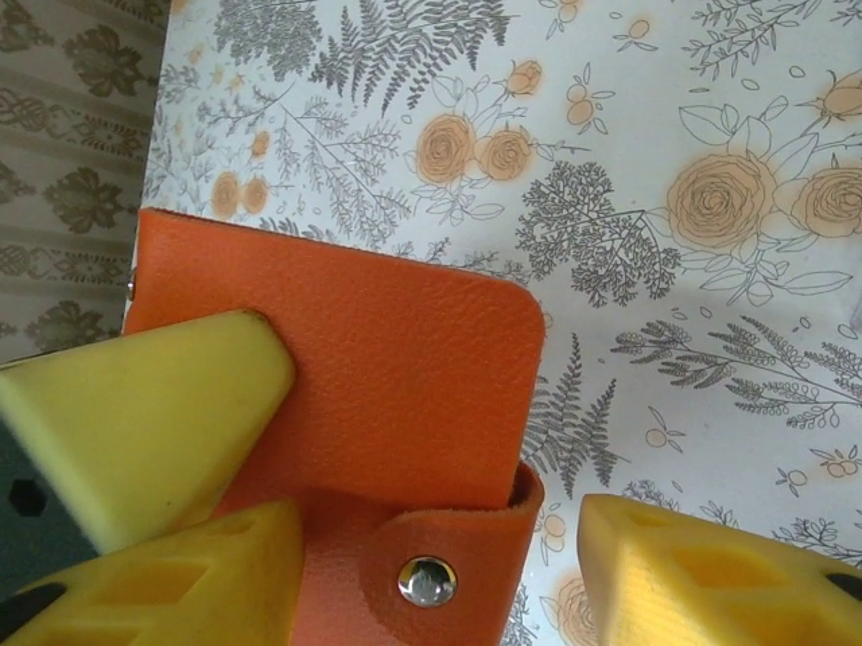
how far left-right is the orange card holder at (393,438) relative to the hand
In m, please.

0.008 m left

